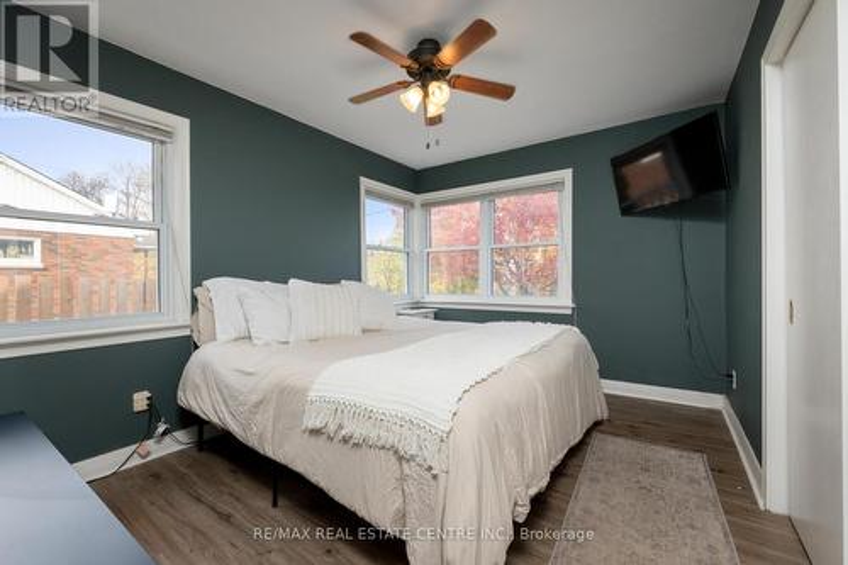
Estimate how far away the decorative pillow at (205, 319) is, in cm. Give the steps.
Endpoints: (199, 285), (204, 344)
Real size: about 38.0 cm
Apparent size = sqrt((204 - 199)^2 + (344 - 285)^2) = 59 px
Focal length: about 370 px
Depth = focal length * real size / apparent size = 370 * 38.0 / 59 = 238.3 cm
